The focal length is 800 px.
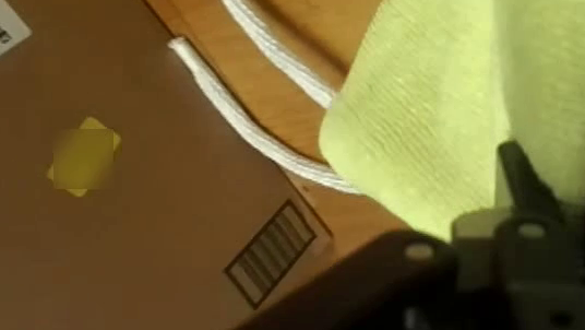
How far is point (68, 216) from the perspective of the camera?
51.8 centimetres

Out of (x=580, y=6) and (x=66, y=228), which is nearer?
(x=580, y=6)

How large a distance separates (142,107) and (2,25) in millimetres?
100

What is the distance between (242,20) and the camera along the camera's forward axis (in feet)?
1.601

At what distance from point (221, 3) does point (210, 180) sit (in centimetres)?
12.7

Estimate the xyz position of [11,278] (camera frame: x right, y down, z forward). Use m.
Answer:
(-0.158, 0.063, 0.495)

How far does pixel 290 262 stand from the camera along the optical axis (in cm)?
60.5

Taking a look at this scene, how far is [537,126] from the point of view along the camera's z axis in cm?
14.8

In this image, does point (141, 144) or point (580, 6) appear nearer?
point (580, 6)

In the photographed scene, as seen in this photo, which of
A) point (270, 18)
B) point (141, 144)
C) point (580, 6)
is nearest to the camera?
point (580, 6)

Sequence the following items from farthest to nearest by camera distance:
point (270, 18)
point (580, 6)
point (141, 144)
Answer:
1. point (141, 144)
2. point (270, 18)
3. point (580, 6)

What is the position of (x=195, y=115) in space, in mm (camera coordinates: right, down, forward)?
(-67, -36, 581)

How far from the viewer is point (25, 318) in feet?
1.625

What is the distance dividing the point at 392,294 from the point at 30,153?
436 mm

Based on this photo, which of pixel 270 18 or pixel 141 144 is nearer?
pixel 270 18

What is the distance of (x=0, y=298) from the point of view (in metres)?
0.489

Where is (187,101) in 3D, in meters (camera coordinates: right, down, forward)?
(-0.073, -0.046, 0.580)

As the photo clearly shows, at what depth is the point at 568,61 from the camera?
143 mm

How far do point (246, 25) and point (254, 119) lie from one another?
0.373ft

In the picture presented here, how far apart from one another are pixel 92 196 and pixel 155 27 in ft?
0.423

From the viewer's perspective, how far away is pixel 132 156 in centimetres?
54.9

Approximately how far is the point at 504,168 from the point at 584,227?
0.060ft

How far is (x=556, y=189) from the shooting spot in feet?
0.479
